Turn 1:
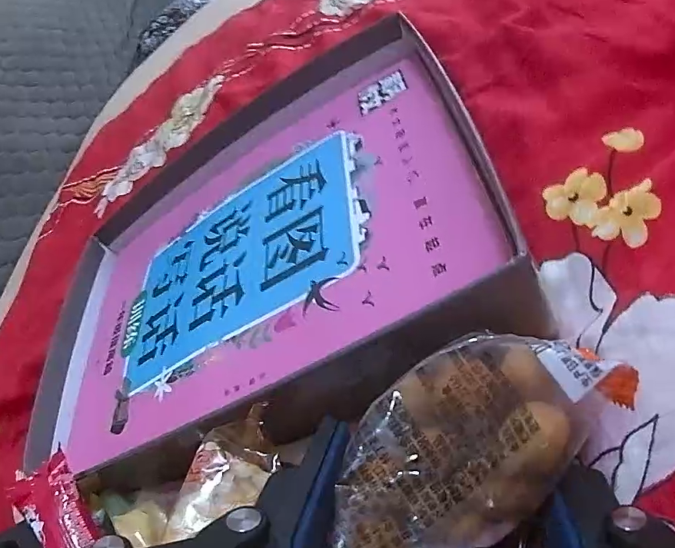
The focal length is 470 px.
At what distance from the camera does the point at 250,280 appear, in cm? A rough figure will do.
Looks like 23 centimeters.

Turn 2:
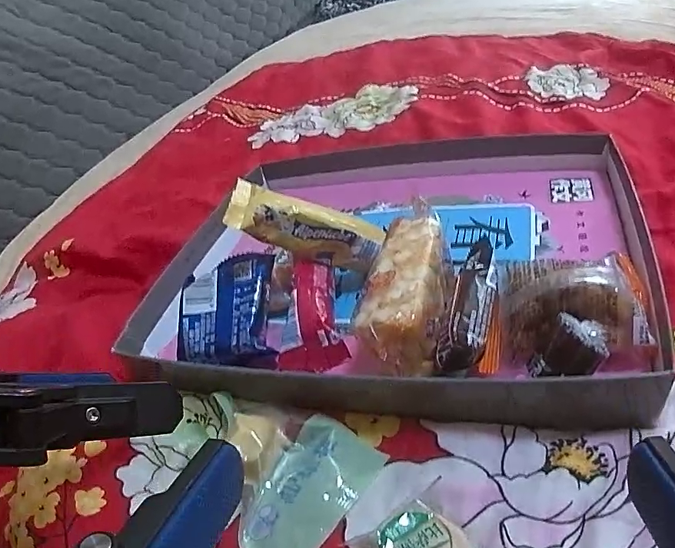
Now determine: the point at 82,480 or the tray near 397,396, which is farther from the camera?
The point at 82,480.

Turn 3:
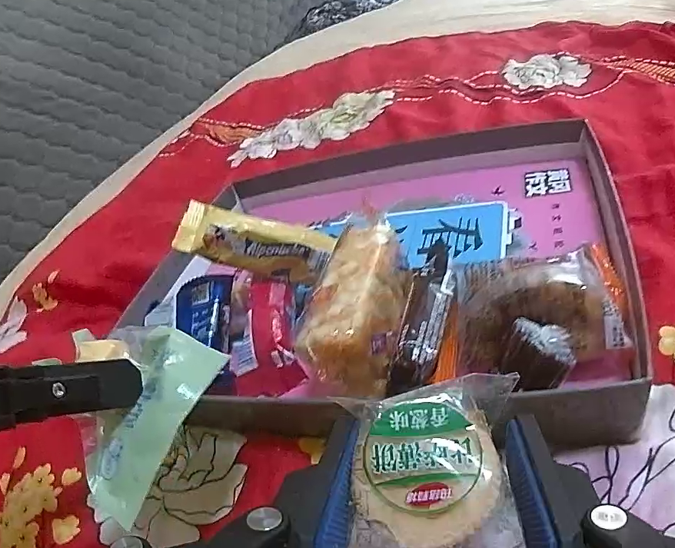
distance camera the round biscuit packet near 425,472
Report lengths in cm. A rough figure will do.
Looks like 9 centimeters.

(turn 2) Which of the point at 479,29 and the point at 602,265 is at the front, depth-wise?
The point at 602,265 is closer.

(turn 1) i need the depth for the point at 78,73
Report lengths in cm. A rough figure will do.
Depth: 99 centimeters.

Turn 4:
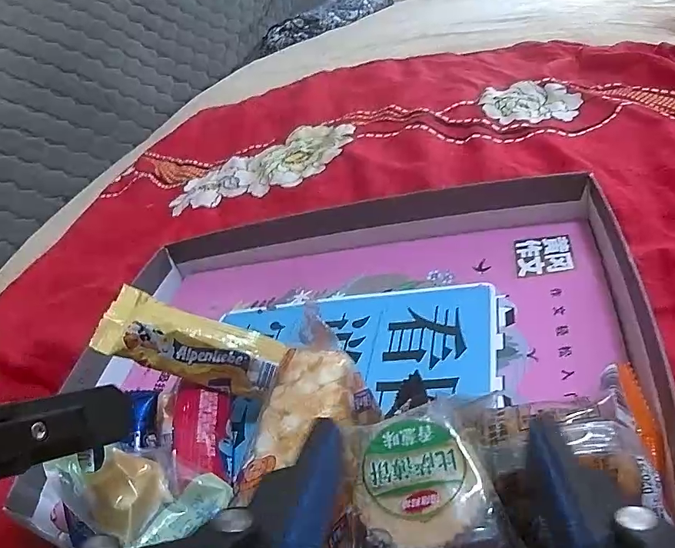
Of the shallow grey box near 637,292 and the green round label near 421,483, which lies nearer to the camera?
The nearer one is the green round label.

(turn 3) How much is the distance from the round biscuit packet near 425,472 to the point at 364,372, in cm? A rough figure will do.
They're about 8 centimeters apart.

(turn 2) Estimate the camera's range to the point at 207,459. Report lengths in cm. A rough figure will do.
10 centimeters or so.

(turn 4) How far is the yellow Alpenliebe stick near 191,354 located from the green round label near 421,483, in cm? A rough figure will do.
I'd say 13 centimeters.

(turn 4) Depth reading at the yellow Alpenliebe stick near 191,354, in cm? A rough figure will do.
20 centimeters from the camera.

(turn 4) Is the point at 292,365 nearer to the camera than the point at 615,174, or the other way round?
I'd say the point at 292,365.

